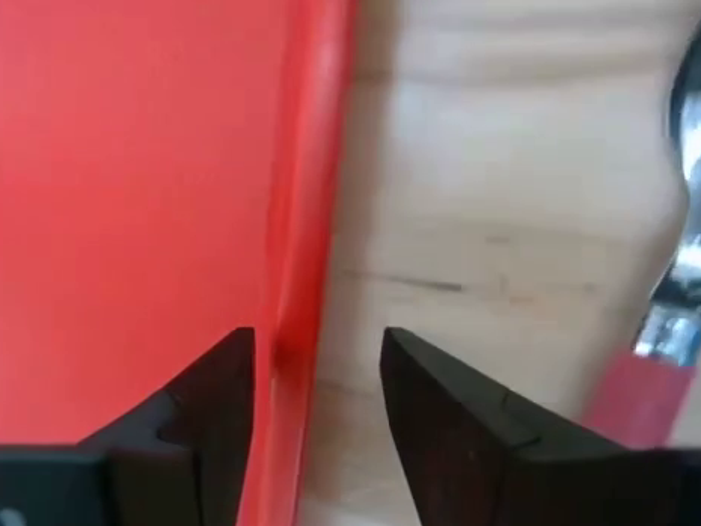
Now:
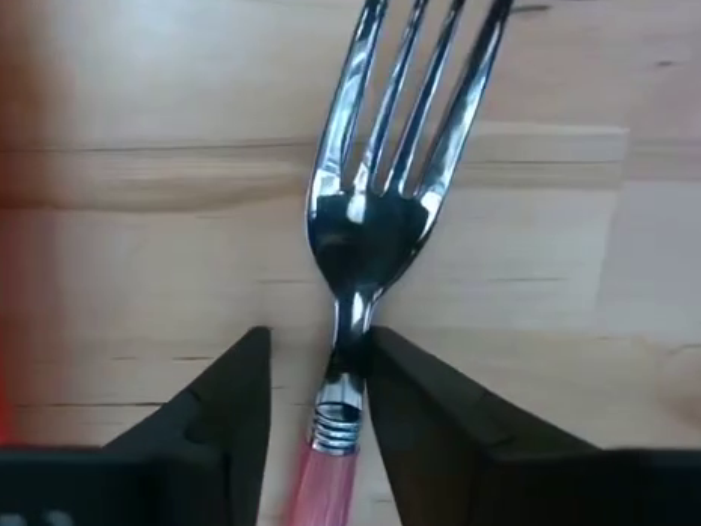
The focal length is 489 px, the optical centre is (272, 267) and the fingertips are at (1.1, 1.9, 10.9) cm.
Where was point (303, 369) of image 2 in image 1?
[629, 269]
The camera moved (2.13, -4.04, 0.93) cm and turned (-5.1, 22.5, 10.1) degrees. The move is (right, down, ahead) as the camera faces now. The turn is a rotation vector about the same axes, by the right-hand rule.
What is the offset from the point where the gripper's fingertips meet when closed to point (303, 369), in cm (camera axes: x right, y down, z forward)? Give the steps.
Match in image 1: (629, 269)
Lens distortion: small
With the camera's turn undone = (629, 269) rotated by (5.1, -22.5, -10.1) degrees = (385, 191)
Parallax in y = 191 − 369 = -178 px
Pixels from centre = 191 − 267 = -76 px
Depth = (focal length × move down − pixels from centre × move ahead) ÷ parallax = (489 × (-4.04) − (-76) × 0.93) ÷ (-178) = (-1975.56 − (-70.68)) ÷ (-178) = -1904.88 ÷ (-178) = 10.7 cm
Right of the camera = (x − centre x) × depth ÷ focal length = (303 − 272) × 10.7 ÷ 489 = 0.7 cm
Down from the camera = (y − centre y) × depth ÷ focal length = (369 − 267) × 10.7 ÷ 489 = 2.2 cm
Offset = (right, down, depth) − fingertips = (0.7, 2.2, 10.7) − (1.1, 1.9, 10.9) = (-0.4, 0.3, -0.2) cm
Between the fingers? yes
